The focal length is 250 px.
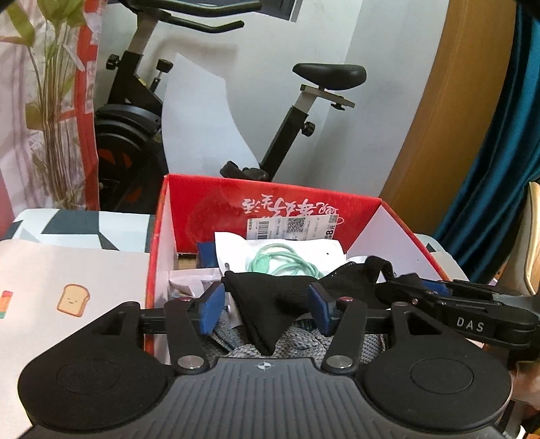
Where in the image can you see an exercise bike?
(303,101)

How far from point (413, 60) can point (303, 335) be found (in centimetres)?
80.7

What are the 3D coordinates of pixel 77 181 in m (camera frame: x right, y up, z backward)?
(-0.477, 0.116, -0.503)

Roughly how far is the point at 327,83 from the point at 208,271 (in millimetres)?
716

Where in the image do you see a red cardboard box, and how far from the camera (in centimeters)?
[270,206], 30.7 centimeters

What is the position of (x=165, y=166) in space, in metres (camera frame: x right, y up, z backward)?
(-0.315, 0.189, -0.735)

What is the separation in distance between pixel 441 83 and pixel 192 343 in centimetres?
74.6

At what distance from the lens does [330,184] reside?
1.037 m

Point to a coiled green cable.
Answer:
[287,262]

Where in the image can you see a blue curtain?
(499, 135)

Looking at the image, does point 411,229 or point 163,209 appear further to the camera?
point 411,229

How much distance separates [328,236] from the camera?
0.361 m

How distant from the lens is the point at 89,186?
58.6 centimetres

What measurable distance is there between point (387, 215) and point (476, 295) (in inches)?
7.45

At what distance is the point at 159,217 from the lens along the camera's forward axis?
0.200 m

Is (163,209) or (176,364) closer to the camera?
(176,364)

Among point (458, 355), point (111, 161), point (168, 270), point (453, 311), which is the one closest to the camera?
point (458, 355)

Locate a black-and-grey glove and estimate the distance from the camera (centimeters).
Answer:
[266,311], 18.1 centimeters

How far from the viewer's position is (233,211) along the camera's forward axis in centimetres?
29.9

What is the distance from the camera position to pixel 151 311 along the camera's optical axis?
8.7 cm

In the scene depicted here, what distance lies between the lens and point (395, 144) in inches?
26.00

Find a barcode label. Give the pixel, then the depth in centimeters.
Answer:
(293, 228), 33.6 centimeters

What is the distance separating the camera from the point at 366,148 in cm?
80.3
